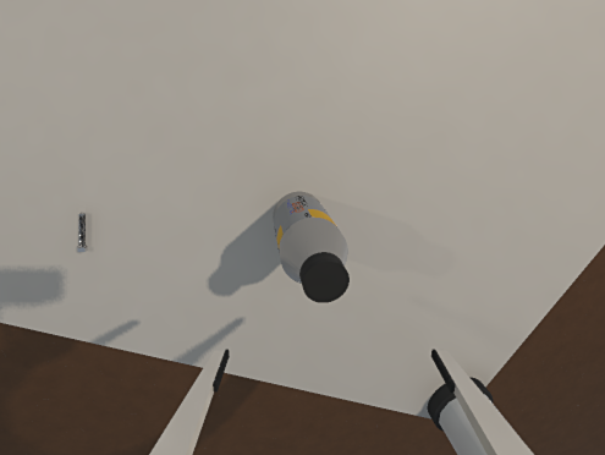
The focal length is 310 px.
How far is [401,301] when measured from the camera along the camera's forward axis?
0.364 metres

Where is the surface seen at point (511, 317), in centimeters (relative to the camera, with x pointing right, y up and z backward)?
(27.5, -11.8, -40.3)

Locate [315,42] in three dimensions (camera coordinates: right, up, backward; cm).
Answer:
(1.1, 15.1, -24.8)

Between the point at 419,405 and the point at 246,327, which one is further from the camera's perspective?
the point at 419,405

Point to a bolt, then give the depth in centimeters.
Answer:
(82, 234), 27.1 centimeters

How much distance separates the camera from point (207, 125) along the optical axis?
259 mm

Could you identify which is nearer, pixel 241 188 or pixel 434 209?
pixel 241 188

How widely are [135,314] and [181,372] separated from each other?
973 mm

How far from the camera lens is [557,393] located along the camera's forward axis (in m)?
1.552

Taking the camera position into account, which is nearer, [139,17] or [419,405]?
[139,17]

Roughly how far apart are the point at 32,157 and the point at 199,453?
1493mm

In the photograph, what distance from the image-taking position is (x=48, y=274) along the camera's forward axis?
28.6cm

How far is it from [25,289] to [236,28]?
304mm

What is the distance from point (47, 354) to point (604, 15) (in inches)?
58.40

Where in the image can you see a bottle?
(311, 247)

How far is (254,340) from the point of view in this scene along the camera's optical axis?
0.352m

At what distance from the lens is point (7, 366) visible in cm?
101.4

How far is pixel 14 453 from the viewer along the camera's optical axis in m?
1.155

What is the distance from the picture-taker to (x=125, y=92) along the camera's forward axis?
0.790 feet
